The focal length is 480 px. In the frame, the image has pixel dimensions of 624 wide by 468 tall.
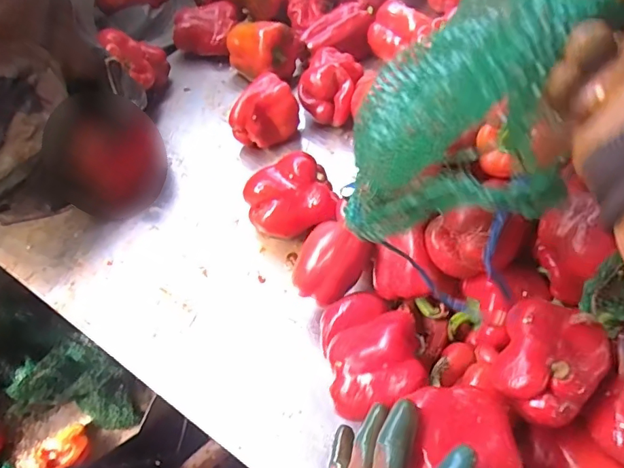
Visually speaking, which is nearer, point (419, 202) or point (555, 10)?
point (555, 10)

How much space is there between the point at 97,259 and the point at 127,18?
47.2cm

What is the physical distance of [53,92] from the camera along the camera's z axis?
0.610m

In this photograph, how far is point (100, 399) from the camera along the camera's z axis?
83.4 cm

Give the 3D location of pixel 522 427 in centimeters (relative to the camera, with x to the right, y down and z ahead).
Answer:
(19.3, 17.8, 44.2)

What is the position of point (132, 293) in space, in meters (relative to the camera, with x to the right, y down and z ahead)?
(-0.216, 0.072, 0.576)

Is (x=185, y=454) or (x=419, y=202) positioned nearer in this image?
(x=419, y=202)

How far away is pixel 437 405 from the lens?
364mm

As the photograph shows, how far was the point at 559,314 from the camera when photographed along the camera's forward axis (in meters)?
0.407

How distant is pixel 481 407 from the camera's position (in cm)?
36.1

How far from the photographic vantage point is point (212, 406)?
50.1 cm

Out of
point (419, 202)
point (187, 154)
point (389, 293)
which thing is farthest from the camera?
point (187, 154)

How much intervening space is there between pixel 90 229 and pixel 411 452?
50.0 centimetres

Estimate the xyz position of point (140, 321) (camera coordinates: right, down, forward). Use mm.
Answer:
(-199, 102, 555)

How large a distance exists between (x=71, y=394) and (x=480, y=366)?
0.725 metres

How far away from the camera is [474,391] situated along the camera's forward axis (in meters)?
0.372

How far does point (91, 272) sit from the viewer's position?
0.601 meters

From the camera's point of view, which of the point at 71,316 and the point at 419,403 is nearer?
the point at 419,403

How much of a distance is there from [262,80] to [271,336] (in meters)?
0.361

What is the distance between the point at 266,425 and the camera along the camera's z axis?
0.486 metres

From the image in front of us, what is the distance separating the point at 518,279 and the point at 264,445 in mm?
300

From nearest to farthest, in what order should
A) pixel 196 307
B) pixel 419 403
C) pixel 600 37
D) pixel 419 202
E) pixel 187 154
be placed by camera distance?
pixel 600 37 < pixel 419 202 < pixel 419 403 < pixel 196 307 < pixel 187 154

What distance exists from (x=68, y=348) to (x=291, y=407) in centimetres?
54.7
